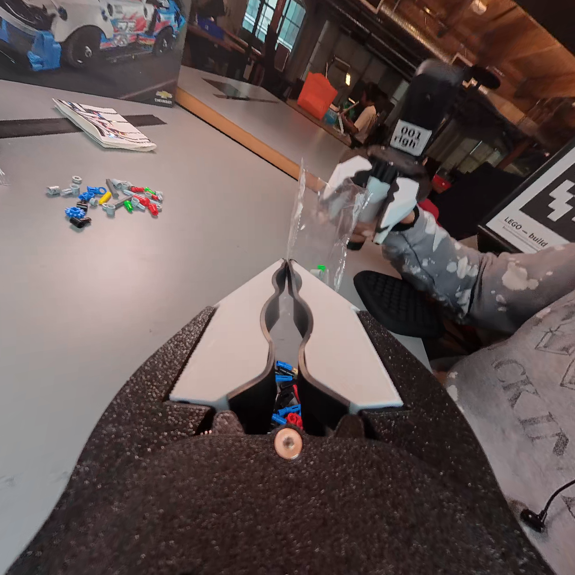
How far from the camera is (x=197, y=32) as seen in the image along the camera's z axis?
2.370 metres

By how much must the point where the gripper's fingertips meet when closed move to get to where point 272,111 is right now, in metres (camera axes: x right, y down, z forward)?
(-0.064, -0.731, 0.871)

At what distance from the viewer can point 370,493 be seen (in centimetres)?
4.5

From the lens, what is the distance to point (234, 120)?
0.612m

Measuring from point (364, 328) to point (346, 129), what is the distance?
380.6 centimetres

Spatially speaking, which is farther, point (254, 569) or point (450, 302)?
point (450, 302)

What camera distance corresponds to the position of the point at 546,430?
0.723 feet

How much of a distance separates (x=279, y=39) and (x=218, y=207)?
600.9 cm

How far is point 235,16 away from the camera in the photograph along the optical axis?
3.714m

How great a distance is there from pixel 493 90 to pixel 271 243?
6899 mm

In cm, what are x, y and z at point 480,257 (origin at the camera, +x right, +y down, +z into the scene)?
(34.0, -5.2, 42.5)

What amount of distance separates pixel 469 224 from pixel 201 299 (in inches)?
43.98

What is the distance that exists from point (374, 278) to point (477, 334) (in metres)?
0.322

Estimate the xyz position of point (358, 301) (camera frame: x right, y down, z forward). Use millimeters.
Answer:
(111, 22, 377)

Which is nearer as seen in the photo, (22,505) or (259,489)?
(259,489)

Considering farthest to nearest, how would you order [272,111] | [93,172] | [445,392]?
[272,111], [93,172], [445,392]

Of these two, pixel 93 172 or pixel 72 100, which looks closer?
pixel 93 172

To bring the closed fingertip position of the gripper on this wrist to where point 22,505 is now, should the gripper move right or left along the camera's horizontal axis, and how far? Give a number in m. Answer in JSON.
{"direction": "left", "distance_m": 0.121}

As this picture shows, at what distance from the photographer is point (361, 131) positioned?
323.7 cm

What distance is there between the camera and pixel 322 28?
4.681 meters

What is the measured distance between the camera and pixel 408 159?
290mm

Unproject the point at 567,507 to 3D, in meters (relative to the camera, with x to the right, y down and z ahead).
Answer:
(0.217, 0.170, 0.186)

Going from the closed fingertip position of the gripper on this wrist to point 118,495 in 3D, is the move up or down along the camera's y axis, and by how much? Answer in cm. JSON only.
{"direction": "down", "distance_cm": 5.2}

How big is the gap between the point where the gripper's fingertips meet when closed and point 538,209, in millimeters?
790

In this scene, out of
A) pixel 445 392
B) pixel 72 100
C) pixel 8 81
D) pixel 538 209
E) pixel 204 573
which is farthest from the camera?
pixel 538 209

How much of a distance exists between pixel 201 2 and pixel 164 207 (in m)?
3.666

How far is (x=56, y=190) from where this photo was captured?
0.233 metres
